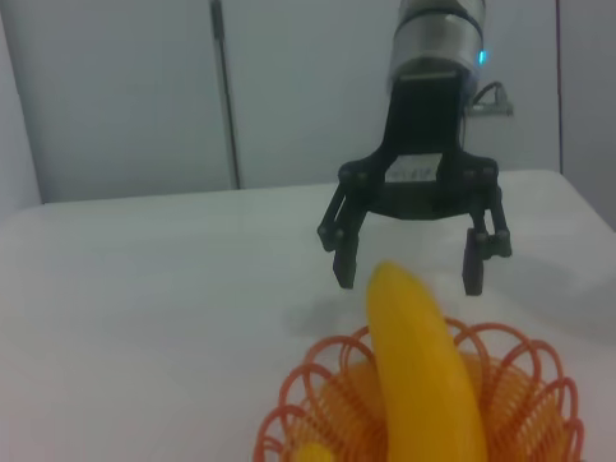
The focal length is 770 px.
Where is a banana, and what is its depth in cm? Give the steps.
Pixel: (424, 378)
Edges: (377, 370), (461, 358)
Size in the image = √((461 − 377)² + (370 − 358)²) = 85 px
Physical size ≈ 3.8 cm
Depth = focal length × physical size ÷ size in the image = 770 × 3.8 ÷ 85 = 34.4 cm
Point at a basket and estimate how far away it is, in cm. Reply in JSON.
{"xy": [527, 411], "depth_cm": 34.9}
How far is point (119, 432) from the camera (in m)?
0.43
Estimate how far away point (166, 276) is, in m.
0.64
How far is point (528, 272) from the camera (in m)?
0.56
